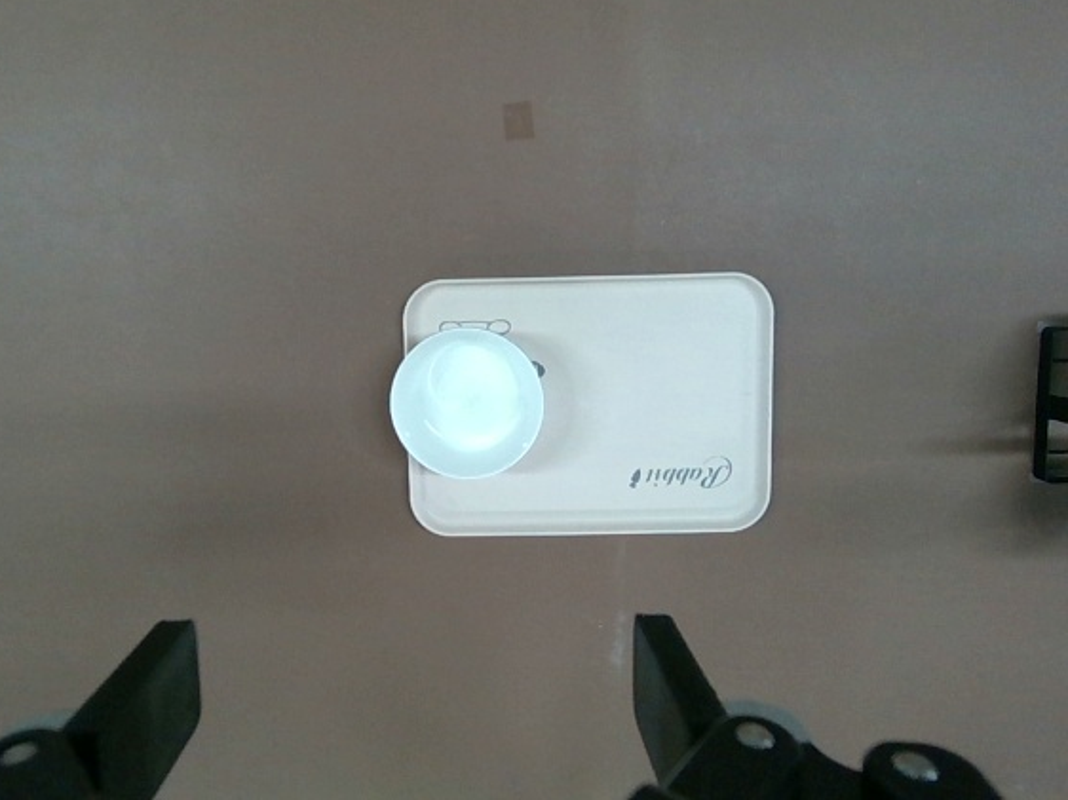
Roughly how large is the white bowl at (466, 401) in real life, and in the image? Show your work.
Actual size ≈ 12.0 cm
Opposite edges: (390, 403), (542, 403)
Apparent size = 542 - 390 = 152 px
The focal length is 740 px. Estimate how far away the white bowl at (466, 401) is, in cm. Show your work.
Depth = focal length · actual size / apparent size = 740 · 12.0 / 152 = 58.4 cm
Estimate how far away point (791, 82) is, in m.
0.590
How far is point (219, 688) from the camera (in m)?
0.667
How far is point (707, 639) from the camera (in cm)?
64.4
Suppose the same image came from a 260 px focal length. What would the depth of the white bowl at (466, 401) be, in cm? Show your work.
Depth = focal length · actual size / apparent size = 260 · 12.0 / 152 = 20.5 cm
